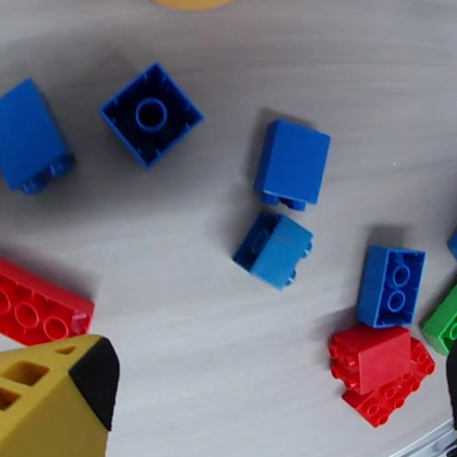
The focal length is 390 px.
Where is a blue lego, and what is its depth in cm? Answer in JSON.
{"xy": [295, 149], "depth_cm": 20.0}
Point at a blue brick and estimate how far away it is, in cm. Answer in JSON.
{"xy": [28, 145], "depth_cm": 13.8}
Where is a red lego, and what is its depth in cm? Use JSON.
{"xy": [12, 302], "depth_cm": 14.2}
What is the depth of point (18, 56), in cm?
16.1
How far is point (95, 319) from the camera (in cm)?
17.5
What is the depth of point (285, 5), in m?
0.22
